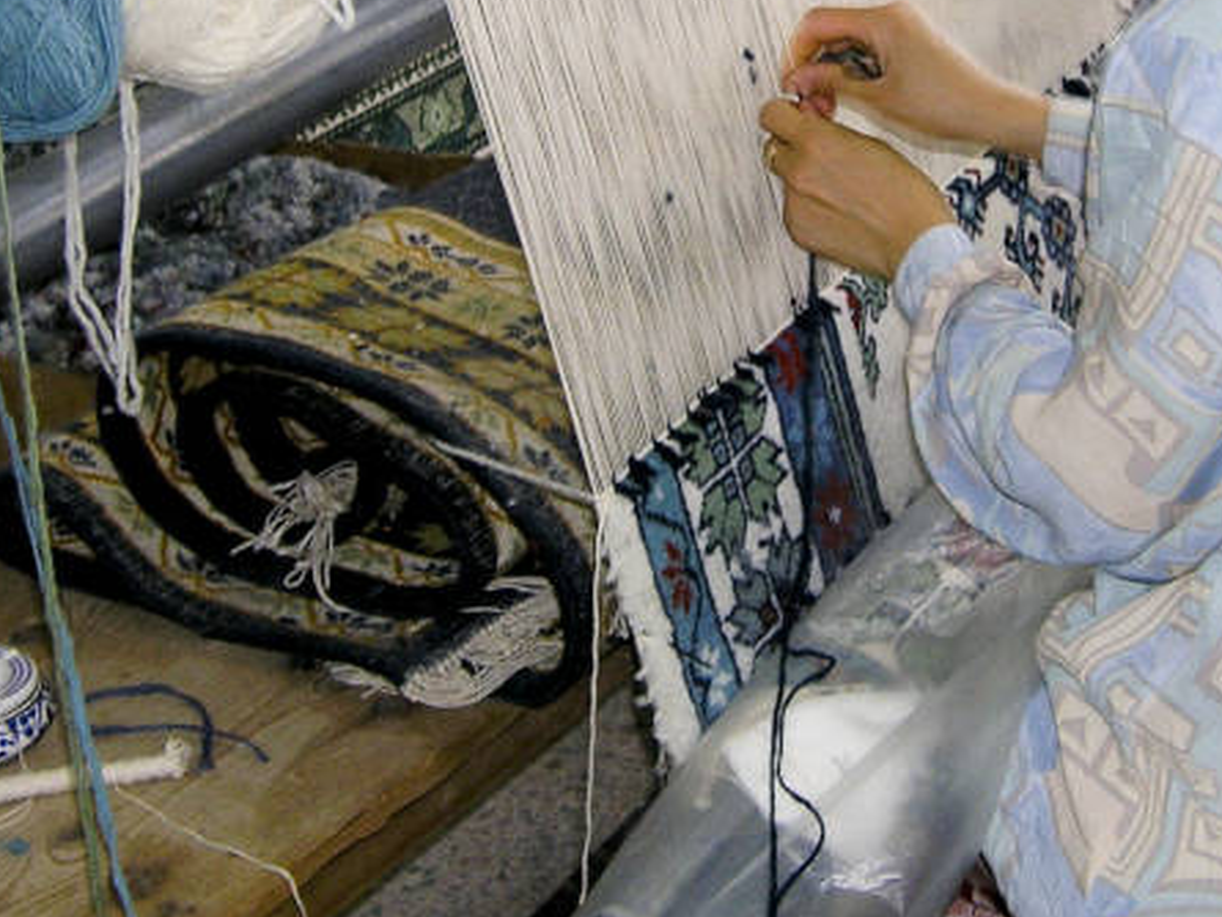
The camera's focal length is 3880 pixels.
**Question:** Find how much deeper the metal pipe near (31, 226) is than the white string near (591, 687) in this image. In m, please. Digits only.
**Answer:** 0.45

**Question:** Estimate depth: the spot at (1173, 234). In m, please. Digits only.
**Answer:** 2.08

**Question:** Estimate how far the metal pipe near (31, 226) lies from the spot at (904, 786) in the physical scene. In m, please. Digits only.
**Answer:** 0.86

**Question:** The spot at (904, 786) is how far from the camera? In m, please. Digits only.
**Answer:** 2.43

**Question:** distance from camera to the spot at (325, 709)? In m, please. Digits only.
**Answer:** 2.55

**Question:** Where along the depth axis is the spot at (179, 517), counting from the camera? In m, please. Digits only.
**Answer:** 2.64

**Question:** Can you estimate how far the white string near (591, 687) is from the spot at (325, 709)? In m, please. Digits only.
**Answer:** 0.22

